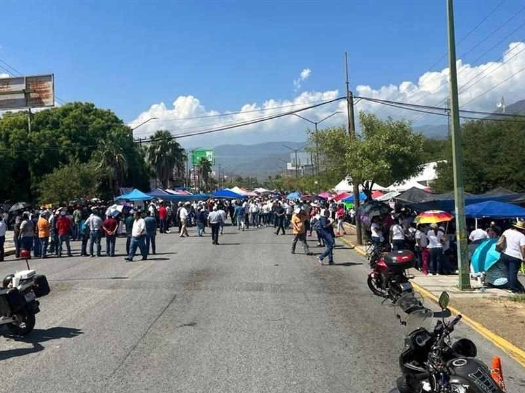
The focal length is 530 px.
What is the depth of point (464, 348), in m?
4.012
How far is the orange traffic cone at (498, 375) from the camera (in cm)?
407.0
